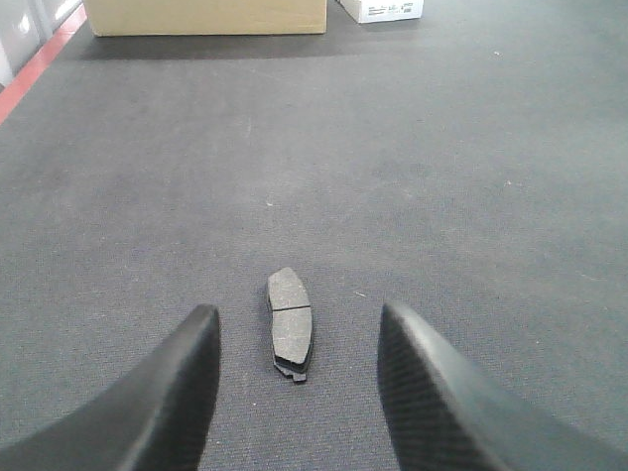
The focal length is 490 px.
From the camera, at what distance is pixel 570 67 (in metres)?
0.820

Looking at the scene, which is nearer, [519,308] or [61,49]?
[519,308]

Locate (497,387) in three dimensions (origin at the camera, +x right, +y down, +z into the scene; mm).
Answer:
(30, 25, 83)

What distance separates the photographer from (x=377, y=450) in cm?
33.5

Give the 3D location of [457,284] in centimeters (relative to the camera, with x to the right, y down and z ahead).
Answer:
(12.9, 4.3, 44.7)

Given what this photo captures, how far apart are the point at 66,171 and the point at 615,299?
58.8cm

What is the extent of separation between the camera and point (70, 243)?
1.584 ft

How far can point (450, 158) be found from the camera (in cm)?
60.8

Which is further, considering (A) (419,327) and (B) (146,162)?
(B) (146,162)

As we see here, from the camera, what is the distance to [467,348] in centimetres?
39.6

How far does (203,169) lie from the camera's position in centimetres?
58.6

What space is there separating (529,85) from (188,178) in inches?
21.55

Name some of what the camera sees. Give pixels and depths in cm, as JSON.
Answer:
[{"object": "conveyor", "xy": [442, 176], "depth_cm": 57.6}]

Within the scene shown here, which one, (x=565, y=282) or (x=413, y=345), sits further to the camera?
(x=565, y=282)

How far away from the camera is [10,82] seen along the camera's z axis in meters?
0.778

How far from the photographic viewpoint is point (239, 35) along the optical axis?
3.092 feet

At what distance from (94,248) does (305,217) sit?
8.31 inches

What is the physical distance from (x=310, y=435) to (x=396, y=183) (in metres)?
0.313
